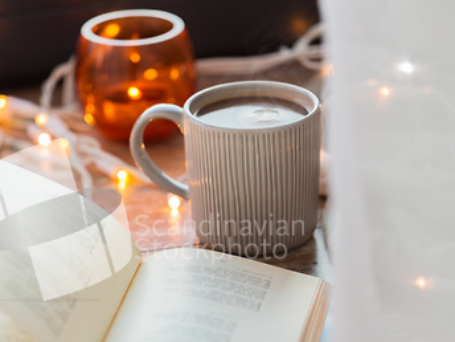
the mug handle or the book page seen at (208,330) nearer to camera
book page
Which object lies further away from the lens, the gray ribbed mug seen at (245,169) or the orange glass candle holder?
orange glass candle holder
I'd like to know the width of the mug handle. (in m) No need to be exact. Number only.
0.04
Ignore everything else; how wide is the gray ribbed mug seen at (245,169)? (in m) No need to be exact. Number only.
0.12
